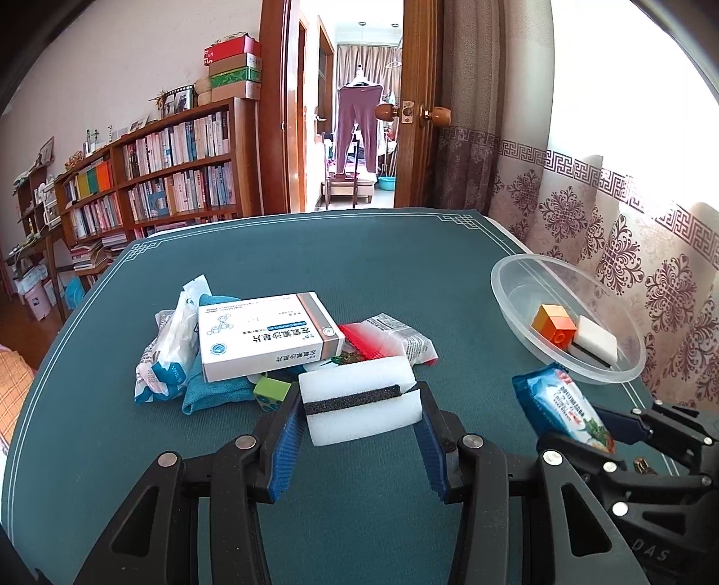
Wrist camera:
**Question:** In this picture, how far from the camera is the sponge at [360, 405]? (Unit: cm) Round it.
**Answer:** around 10 cm

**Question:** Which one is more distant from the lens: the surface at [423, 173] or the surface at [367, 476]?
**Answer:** the surface at [423, 173]

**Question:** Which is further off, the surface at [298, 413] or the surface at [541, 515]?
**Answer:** the surface at [298, 413]

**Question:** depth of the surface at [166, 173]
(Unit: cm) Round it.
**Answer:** around 98 cm

